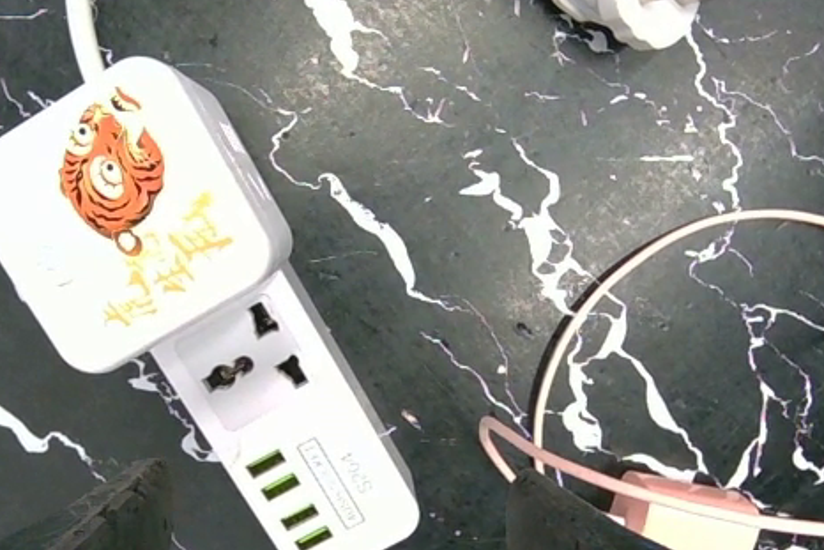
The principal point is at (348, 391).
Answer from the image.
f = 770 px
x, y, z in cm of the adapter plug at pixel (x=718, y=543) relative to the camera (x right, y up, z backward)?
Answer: 12.9, -5.3, -26.5
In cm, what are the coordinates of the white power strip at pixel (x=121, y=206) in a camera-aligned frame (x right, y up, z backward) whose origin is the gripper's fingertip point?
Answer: -4.7, 5.8, -1.8
